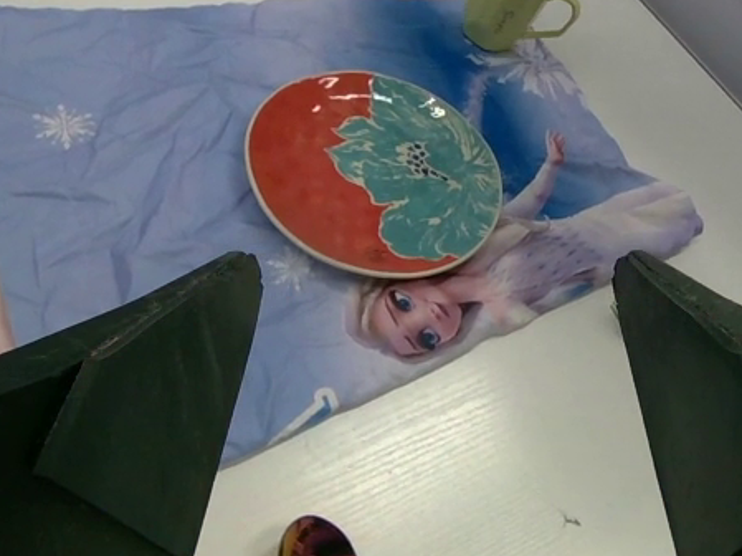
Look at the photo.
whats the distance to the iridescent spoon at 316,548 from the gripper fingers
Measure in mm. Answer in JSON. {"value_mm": 274}
